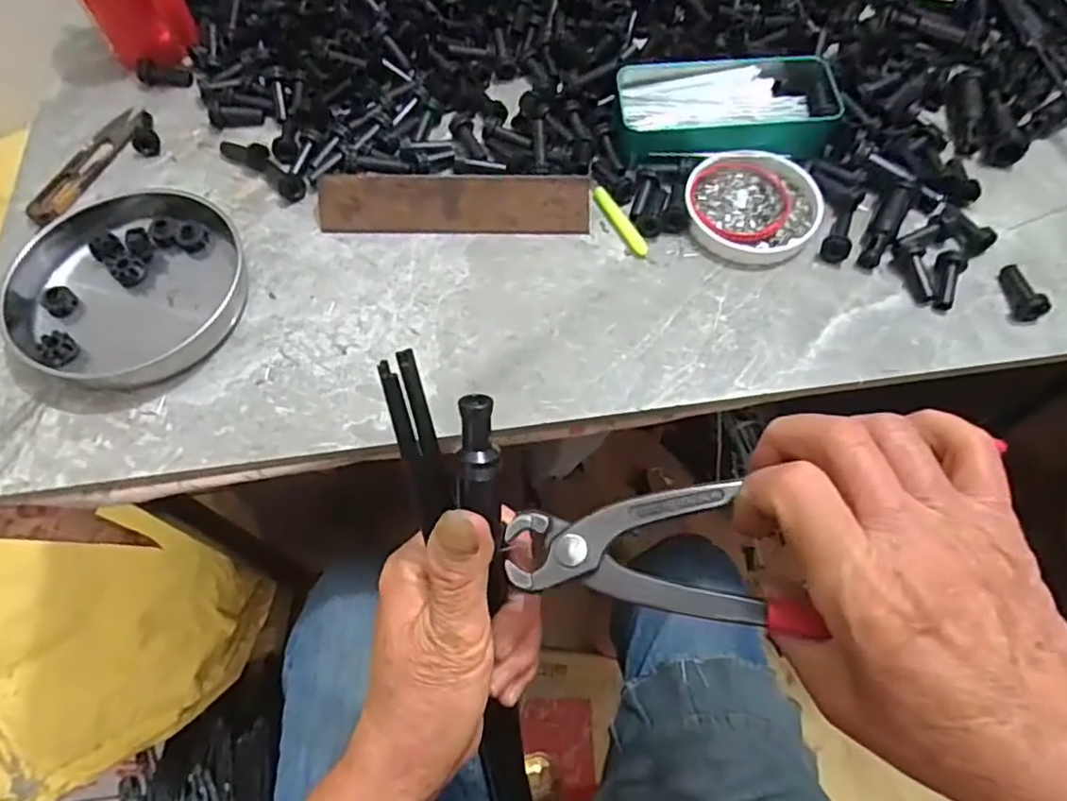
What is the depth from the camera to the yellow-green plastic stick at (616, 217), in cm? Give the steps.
Edge pixels: (594, 186), (646, 257)
Actual size parallel to the image plane ~ 6.0 cm
Apparent size = sqrt((646 - 594)**2 + (257 - 186)**2) = 88 px
Focal length ~ 640 px
Depth = focal length * actual size / apparent size = 640 * 6.0 / 88 = 43.6 cm
